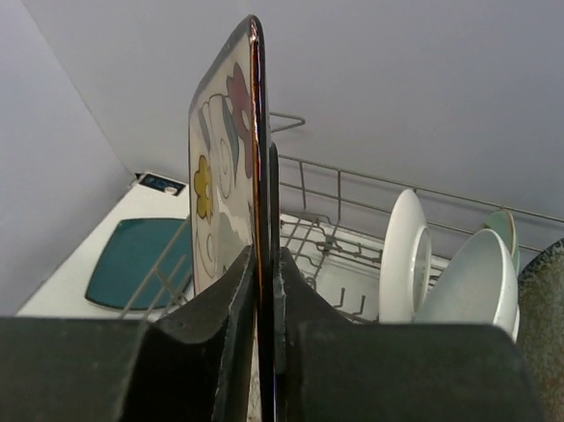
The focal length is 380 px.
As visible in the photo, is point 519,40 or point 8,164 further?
point 8,164

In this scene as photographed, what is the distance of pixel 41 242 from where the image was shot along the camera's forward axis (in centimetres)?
71.4

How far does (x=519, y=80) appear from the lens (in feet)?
1.210

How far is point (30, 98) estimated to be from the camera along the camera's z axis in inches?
24.62

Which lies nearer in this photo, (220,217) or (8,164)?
(220,217)

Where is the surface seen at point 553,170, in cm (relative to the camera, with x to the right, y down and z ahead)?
(30.9, -4.7, 42.4)

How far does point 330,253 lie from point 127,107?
0.447 m

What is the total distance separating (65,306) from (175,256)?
21.0cm

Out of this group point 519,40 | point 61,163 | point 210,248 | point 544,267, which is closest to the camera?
point 210,248

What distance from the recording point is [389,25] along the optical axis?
0.383 metres

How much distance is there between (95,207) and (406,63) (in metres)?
0.687

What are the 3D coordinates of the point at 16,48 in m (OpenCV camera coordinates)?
(-0.416, -0.255, 0.588)

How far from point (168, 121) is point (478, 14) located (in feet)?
1.653

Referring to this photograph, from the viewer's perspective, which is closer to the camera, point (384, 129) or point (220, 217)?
point (220, 217)

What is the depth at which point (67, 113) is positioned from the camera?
69.2cm

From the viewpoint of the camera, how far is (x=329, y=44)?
1.403 ft

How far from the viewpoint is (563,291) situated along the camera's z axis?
0.371m

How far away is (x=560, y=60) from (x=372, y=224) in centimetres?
33.9

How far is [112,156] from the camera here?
814 millimetres

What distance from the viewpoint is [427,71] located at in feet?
1.315

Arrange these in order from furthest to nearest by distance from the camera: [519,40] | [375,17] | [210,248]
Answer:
1. [375,17]
2. [519,40]
3. [210,248]

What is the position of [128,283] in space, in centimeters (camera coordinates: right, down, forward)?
(-26.3, 12.5, 64.5)

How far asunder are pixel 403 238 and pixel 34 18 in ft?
2.143
